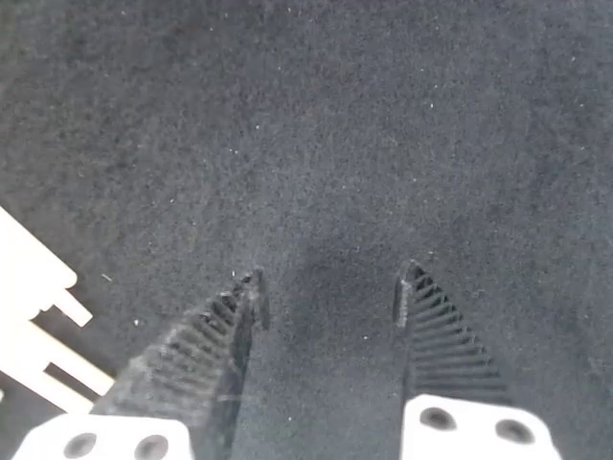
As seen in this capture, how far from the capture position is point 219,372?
3.58 inches

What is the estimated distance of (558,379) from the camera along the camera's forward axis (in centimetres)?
15.8

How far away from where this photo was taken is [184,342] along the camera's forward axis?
0.319 feet

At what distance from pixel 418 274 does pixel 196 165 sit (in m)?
0.077

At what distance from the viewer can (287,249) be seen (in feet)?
0.483

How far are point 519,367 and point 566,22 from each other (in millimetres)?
120

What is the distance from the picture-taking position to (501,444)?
0.072 metres

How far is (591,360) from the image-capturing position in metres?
0.158

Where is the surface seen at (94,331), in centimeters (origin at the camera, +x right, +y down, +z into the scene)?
(-6.9, 3.6, 14.6)

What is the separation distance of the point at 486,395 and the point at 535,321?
8.6 cm

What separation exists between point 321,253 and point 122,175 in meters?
0.070

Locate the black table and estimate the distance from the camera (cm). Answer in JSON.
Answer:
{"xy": [383, 115], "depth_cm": 14.4}

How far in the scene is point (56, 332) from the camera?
14.5 cm

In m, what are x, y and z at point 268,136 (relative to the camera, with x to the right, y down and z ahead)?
(-0.011, -0.029, 0.143)

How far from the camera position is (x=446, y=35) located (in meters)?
0.143
